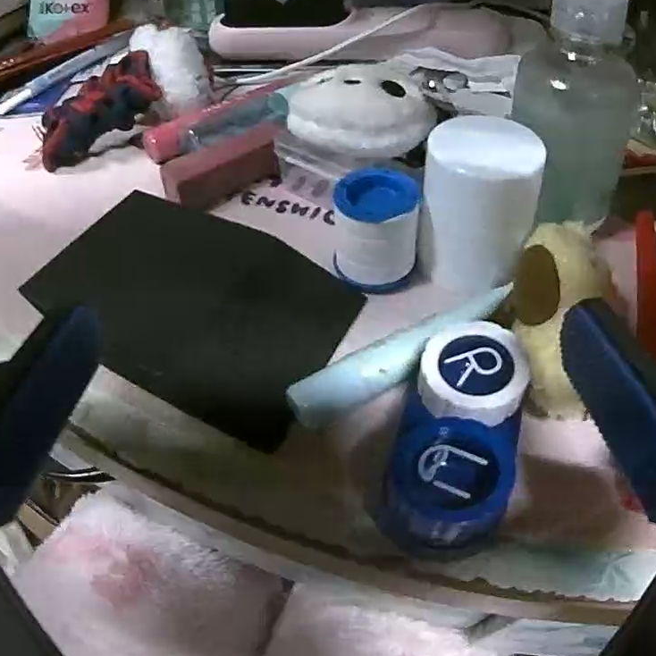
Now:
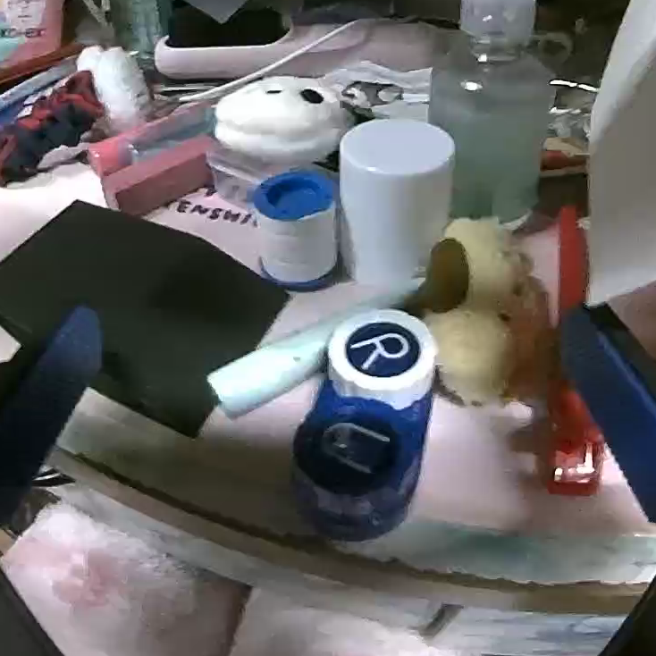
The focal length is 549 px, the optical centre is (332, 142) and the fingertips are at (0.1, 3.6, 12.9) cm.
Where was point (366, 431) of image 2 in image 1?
[463, 453]
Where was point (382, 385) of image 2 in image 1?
[477, 403]
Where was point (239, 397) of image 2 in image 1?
[317, 409]
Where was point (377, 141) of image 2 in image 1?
[466, 141]
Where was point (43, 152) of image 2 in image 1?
[95, 136]
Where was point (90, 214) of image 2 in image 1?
[150, 205]
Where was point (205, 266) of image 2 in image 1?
[276, 267]
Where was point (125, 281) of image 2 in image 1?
[188, 280]
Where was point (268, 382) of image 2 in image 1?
[350, 394]
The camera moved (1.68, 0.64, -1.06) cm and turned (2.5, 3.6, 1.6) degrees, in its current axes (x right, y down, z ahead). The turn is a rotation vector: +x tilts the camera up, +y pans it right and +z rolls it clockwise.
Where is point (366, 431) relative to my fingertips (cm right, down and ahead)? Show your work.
In image 1: (463, 453)
Lens distortion: too large to triangulate
Estimated depth ≈ 11.5 cm
Right of the camera ≈ 0.8 cm
Down from the camera ≈ 6.7 cm
Offset = (right, down, depth) − fingertips = (0.8, 6.7, 11.5) − (0.1, 3.6, 12.9) = (0.7, 3.1, -1.4) cm
Is that point where the fingertips would close? no
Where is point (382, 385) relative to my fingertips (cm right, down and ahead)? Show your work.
In image 1: (477, 403)
Lens distortion: too large to triangulate
Estimated depth ≈ 12.7 cm
Right of the camera ≈ 1.2 cm
Down from the camera ≈ 6.1 cm
Offset = (right, down, depth) − fingertips = (1.2, 6.1, 12.7) − (0.1, 3.6, 12.9) = (1.1, 2.5, -0.2) cm
Is that point where the fingertips would close? no
